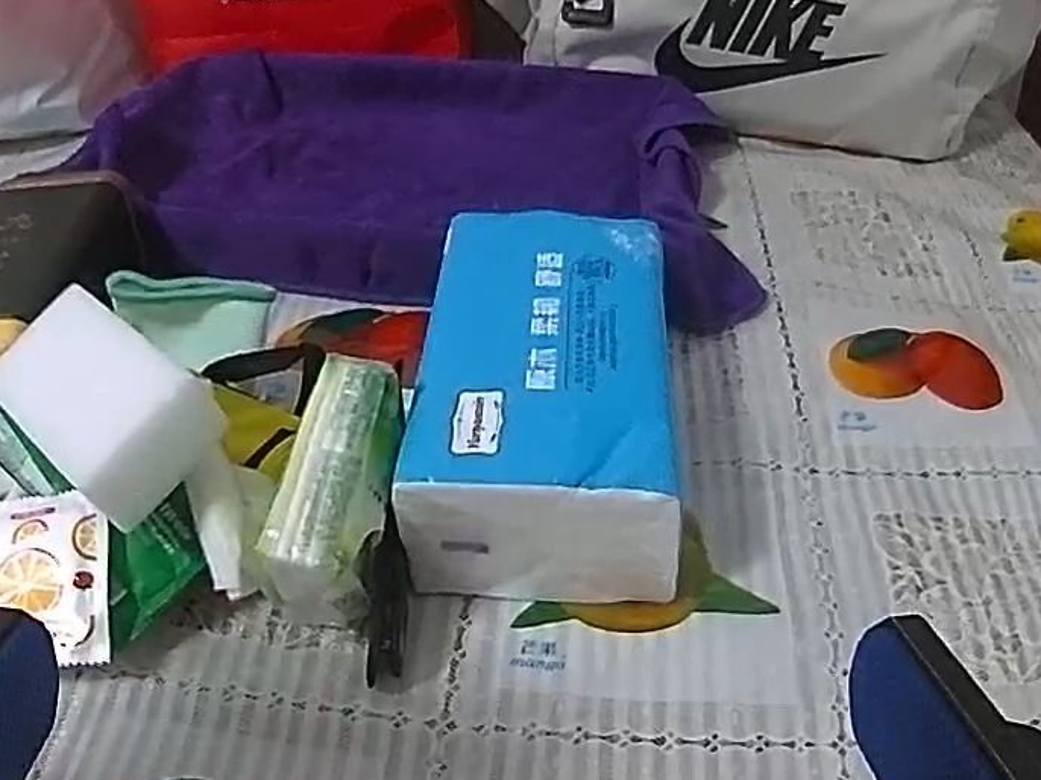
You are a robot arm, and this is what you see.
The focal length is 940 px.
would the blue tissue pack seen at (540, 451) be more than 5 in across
nope
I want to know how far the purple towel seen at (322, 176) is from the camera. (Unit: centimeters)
53.5 cm or so.
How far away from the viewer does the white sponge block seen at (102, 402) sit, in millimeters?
Looks like 275 mm.
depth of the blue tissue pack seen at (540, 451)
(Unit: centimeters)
It's 28.2 cm away.
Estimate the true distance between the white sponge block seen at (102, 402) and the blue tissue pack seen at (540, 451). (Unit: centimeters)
Best guess: 13.6 cm.
